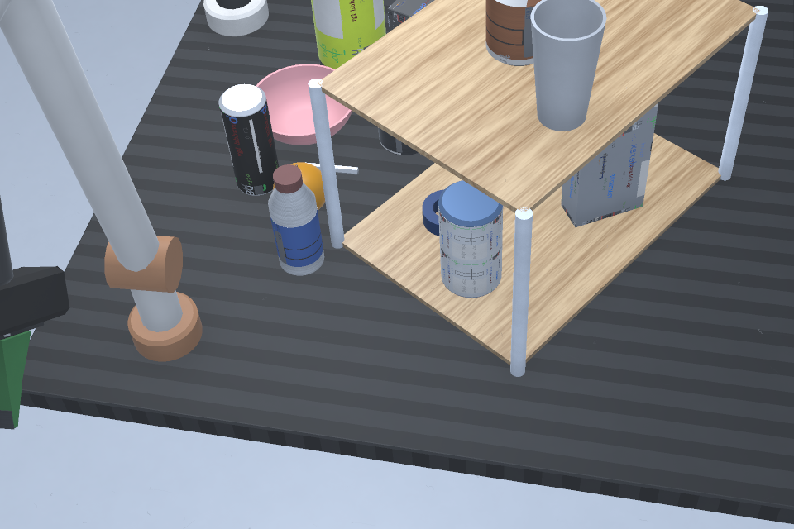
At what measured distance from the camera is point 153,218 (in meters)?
1.389

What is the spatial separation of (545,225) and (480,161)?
276 mm

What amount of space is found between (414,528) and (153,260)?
114.2 centimetres

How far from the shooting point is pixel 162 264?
1151 millimetres

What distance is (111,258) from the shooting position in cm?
115.8

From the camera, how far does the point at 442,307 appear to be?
127.0 cm

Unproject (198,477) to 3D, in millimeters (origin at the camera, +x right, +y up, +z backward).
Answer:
(-376, -404, -2245)

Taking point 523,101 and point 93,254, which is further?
point 93,254

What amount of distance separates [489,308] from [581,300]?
100 mm

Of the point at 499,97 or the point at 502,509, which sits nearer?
the point at 499,97

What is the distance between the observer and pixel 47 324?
4.245ft

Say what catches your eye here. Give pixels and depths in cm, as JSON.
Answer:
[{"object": "can", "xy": [249, 138], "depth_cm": 132.9}]

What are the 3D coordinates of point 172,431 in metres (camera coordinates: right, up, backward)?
(-0.439, -0.328, -2.315)

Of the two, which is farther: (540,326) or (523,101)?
(540,326)

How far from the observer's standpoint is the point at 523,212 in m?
1.040

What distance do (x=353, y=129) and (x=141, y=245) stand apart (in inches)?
16.52

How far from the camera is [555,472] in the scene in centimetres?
114.2

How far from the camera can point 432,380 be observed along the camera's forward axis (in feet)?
3.995
